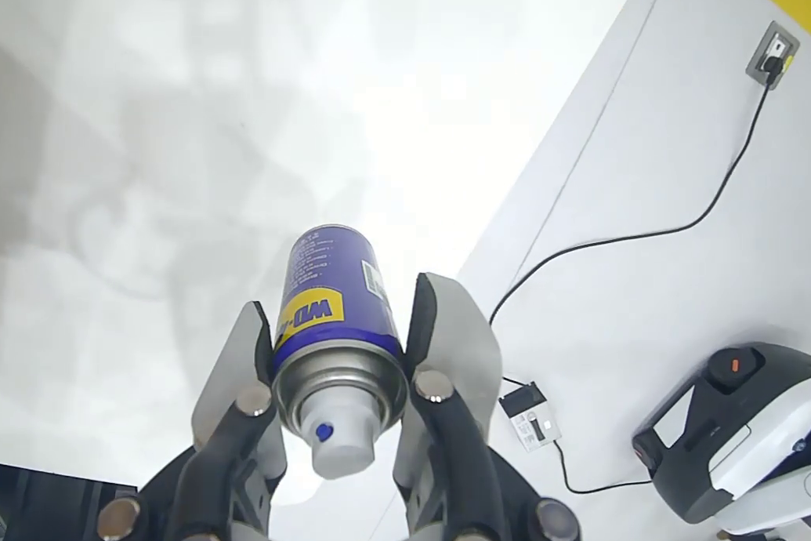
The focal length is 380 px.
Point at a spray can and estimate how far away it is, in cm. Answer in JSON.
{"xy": [339, 390], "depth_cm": 9.6}
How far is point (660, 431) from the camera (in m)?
1.37
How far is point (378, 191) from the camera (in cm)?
22.8
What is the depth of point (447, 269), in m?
0.26
